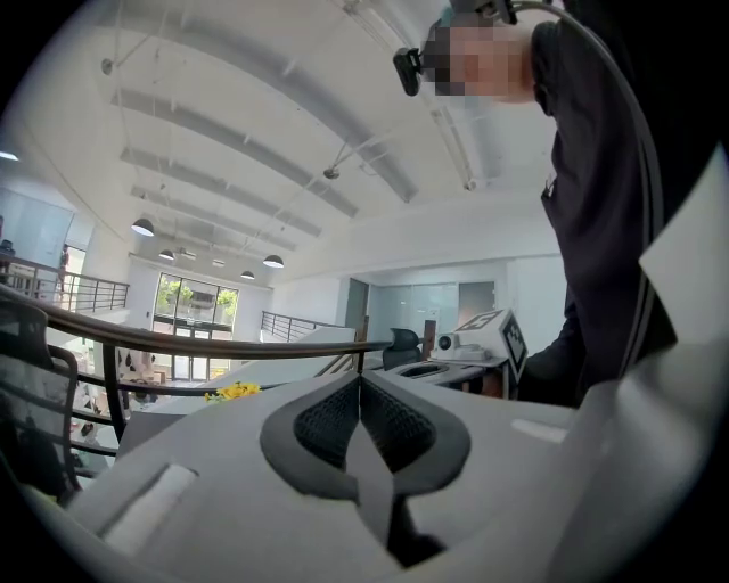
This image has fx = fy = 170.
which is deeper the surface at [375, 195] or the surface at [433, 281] My answer is the surface at [433, 281].
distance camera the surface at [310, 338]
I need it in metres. Depth: 2.58 metres.
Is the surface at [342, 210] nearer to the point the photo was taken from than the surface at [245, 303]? yes
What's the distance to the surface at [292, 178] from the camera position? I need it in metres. 2.79 metres or so.
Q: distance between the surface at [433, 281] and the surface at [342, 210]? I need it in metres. Roughly 2.90 metres.
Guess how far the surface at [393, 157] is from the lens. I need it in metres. About 2.27 metres.
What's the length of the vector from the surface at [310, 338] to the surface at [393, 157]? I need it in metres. I get 3.12 metres.
